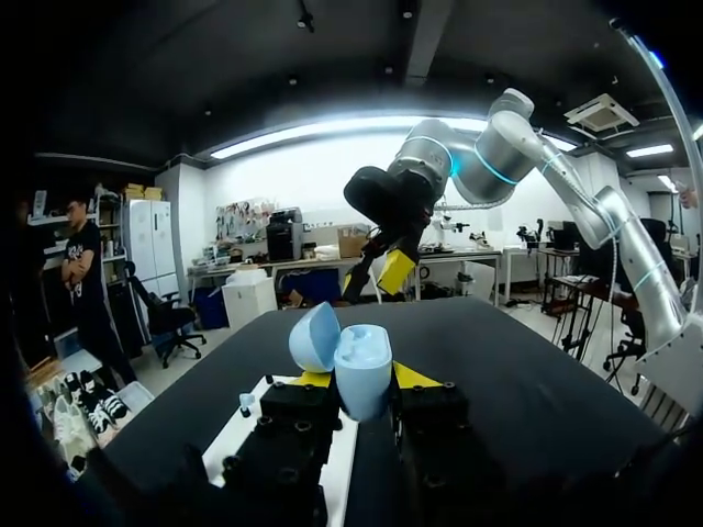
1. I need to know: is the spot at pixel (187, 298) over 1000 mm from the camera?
Yes
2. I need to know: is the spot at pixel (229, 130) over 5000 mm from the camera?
No
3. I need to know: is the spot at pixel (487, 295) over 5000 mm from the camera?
No
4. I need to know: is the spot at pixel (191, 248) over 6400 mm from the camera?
No
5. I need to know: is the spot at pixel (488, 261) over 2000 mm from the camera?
Yes
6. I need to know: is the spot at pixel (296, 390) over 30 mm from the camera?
Yes
